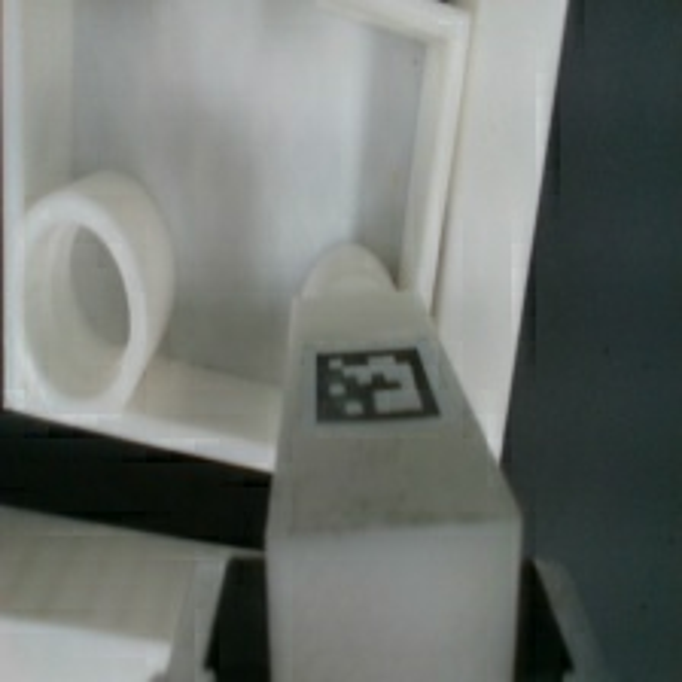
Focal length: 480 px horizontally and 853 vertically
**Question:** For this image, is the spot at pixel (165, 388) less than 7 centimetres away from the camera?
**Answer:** no

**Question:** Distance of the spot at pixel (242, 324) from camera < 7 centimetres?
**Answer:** no

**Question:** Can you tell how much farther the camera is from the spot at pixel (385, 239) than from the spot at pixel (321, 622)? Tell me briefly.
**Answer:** by 8.5 centimetres

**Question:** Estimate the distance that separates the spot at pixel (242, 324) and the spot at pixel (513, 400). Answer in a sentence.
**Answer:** I'd say 8.9 centimetres.

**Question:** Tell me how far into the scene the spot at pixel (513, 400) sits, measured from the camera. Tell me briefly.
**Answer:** Around 16.0 centimetres.

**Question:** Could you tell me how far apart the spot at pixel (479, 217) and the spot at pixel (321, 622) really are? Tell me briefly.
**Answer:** ~7.8 centimetres

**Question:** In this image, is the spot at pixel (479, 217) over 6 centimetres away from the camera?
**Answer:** yes

